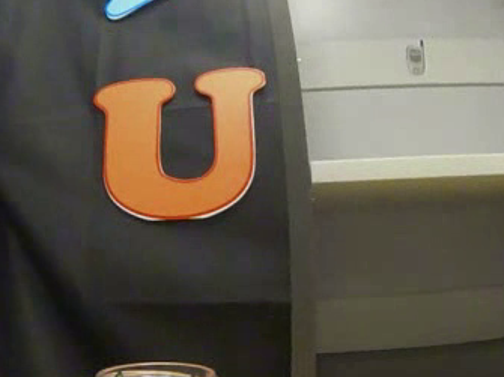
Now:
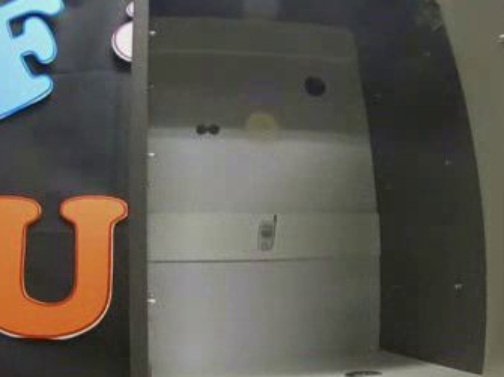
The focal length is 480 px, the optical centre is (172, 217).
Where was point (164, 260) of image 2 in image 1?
[313, 88]
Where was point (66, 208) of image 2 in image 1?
[201, 82]
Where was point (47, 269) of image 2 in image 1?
[185, 145]
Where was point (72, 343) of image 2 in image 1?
[217, 221]
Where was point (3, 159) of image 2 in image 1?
[132, 50]
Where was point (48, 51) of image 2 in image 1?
out of view
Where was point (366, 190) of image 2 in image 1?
out of view
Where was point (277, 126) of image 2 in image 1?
out of view
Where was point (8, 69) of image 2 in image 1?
out of view
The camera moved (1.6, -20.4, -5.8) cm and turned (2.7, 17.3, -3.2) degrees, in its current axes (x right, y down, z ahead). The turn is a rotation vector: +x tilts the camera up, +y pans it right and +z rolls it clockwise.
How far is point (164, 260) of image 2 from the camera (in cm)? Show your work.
In image 1: (313, 88)
Lens distortion: too large to triangulate
Depth ~ 63.4 cm
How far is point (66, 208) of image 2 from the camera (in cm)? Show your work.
In image 1: (201, 82)
Lens distortion: too large to triangulate
Depth ~ 83.5 cm
